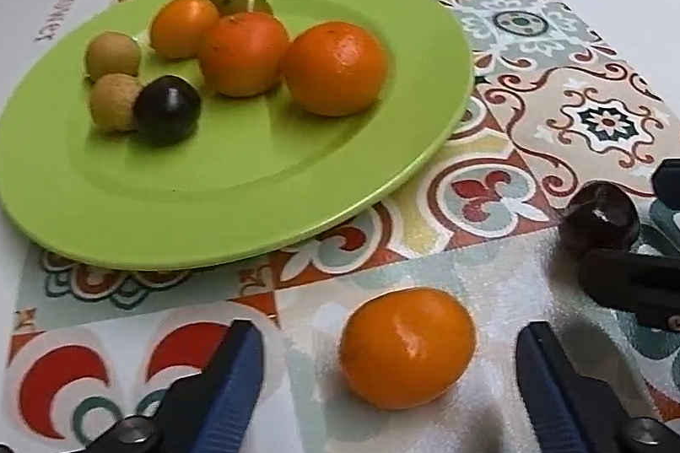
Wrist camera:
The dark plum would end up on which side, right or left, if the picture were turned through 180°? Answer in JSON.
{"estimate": "left"}

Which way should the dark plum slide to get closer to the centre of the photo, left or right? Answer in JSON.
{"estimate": "left"}

